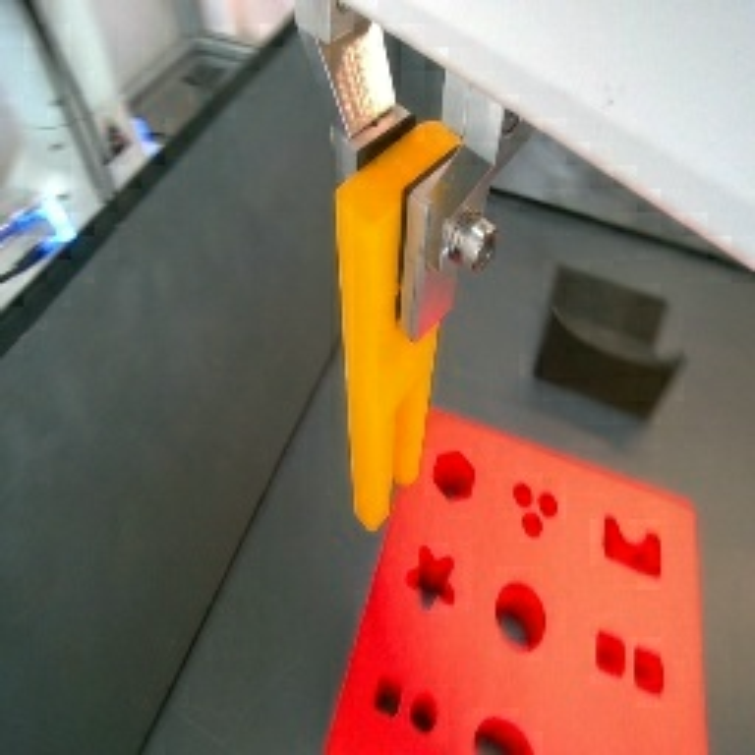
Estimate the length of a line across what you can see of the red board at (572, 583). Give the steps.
Physical size ≈ 24.2 cm
Edge pixels: (373, 583), (697, 583)
Size in pixels = 697 − 373 = 324 px
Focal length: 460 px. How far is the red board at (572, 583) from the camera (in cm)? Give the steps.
Depth = focal length × physical size ÷ size in pixels = 460 × 24.2 ÷ 324 = 34.4 cm
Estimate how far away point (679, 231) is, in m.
0.583
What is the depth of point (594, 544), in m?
0.358
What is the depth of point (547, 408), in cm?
47.8
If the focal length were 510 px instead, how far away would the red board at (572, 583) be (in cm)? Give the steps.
Depth = focal length × physical size ÷ size in pixels = 510 × 24.2 ÷ 324 = 38.1 cm
